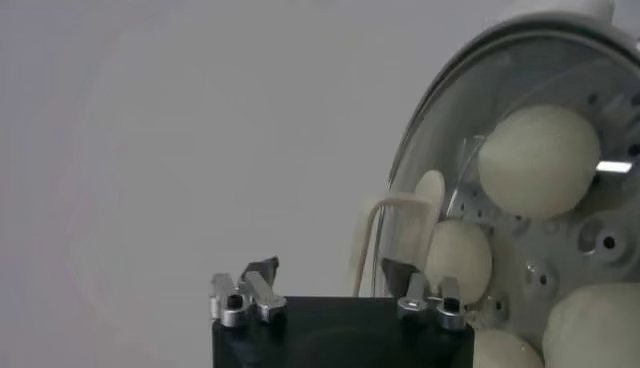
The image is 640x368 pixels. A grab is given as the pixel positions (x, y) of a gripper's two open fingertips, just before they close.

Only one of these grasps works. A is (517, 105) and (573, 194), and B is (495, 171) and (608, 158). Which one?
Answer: B

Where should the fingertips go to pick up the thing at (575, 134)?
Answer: [[502, 212], [583, 103]]

